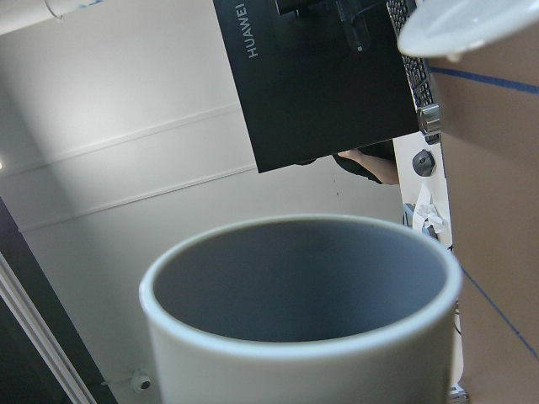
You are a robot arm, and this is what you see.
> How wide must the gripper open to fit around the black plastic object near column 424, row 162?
Approximately 0.066 m.
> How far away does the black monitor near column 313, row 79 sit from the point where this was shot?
About 0.737 m.
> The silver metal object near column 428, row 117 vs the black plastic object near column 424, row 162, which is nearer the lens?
Should be the silver metal object.
